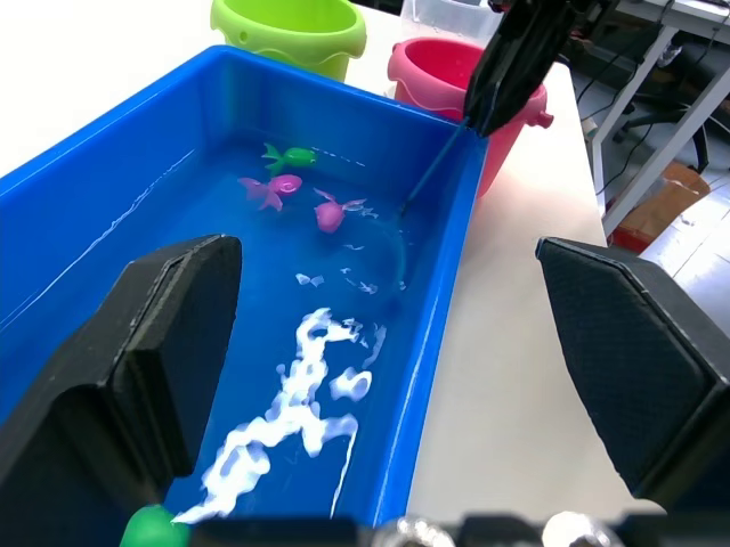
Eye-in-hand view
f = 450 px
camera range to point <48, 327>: 18.2 centimetres.
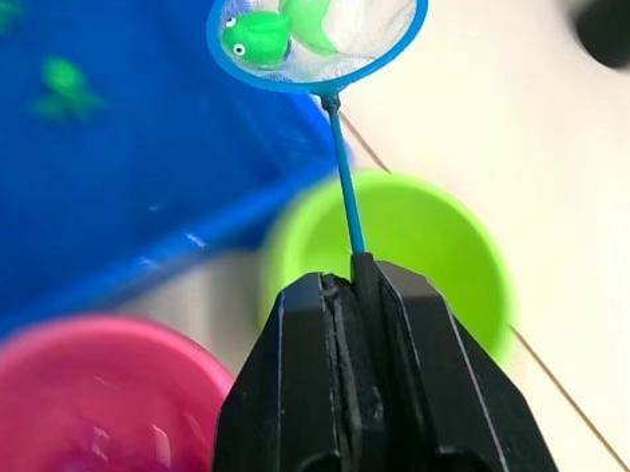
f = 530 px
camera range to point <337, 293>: 8.1 centimetres.
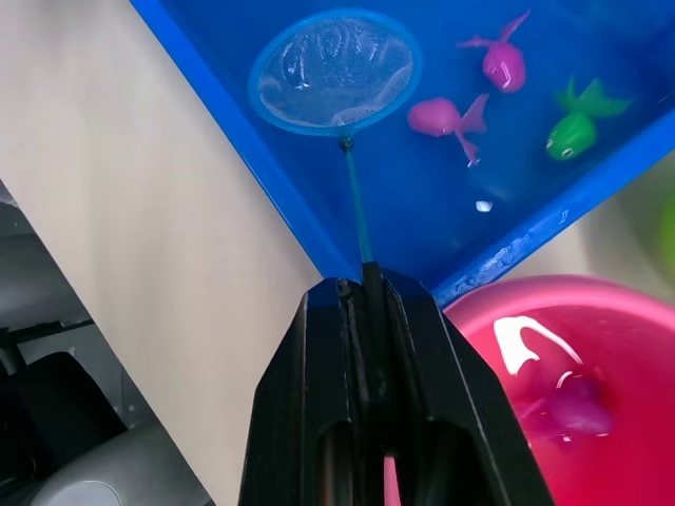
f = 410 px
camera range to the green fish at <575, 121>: 18.3 centimetres.
